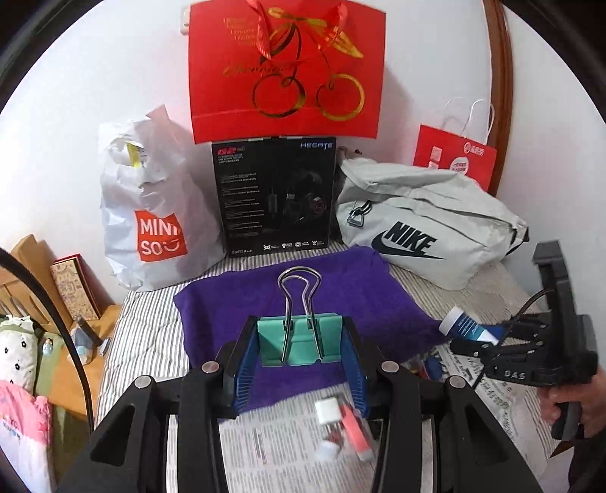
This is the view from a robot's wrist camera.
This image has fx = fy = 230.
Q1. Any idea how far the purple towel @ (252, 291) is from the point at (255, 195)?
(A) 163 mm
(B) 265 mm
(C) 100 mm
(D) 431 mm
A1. (A)

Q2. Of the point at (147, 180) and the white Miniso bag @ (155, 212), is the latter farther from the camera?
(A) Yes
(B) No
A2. (A)

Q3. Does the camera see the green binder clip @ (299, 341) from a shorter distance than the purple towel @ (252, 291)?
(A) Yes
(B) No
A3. (A)

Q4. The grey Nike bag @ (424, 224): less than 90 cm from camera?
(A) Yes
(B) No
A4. (A)

